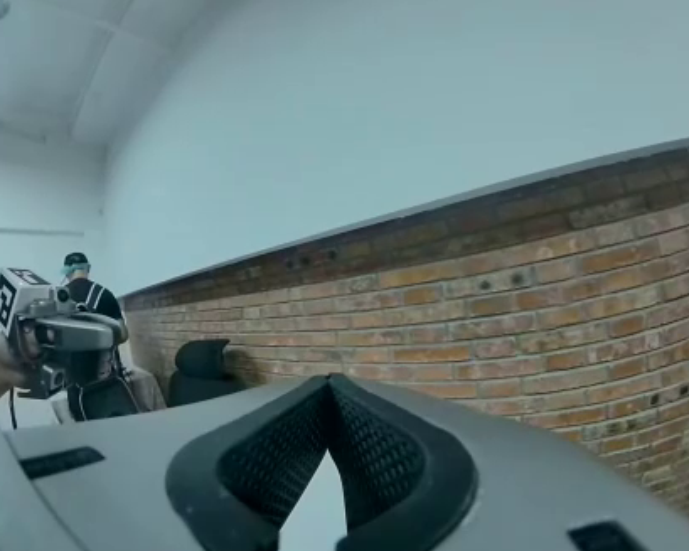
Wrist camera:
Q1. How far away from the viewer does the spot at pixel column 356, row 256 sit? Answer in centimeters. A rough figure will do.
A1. 83

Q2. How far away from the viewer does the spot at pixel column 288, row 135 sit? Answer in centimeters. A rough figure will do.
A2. 75

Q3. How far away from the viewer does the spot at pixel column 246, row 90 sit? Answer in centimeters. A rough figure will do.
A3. 84

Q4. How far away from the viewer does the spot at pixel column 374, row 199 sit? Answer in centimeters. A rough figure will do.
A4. 63

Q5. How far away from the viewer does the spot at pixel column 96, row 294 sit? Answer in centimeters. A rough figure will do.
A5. 117

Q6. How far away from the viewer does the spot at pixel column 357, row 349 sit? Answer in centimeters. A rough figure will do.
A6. 85

